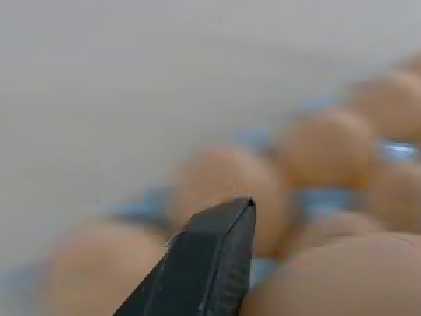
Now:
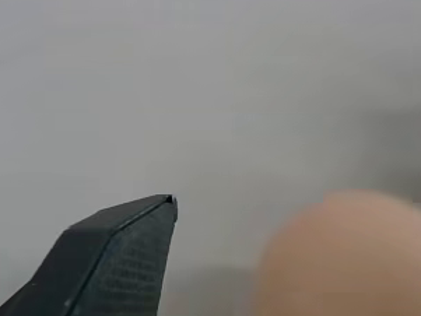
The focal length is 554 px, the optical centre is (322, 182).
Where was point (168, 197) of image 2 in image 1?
on the gripper
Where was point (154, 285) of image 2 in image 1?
on the gripper
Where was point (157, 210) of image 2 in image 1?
on the gripper
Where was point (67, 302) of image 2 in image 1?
on the gripper
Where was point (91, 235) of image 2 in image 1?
on the gripper
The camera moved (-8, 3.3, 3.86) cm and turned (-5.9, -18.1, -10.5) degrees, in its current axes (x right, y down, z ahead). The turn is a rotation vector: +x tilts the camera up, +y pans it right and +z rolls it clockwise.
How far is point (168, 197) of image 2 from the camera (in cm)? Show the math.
Same point in image 1: it moves with the camera, so can't triangulate
Depth ≈ 10.2 cm
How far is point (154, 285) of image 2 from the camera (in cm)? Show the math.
Same point in image 1: it moves with the camera, so can't triangulate
Depth ≈ 9.1 cm
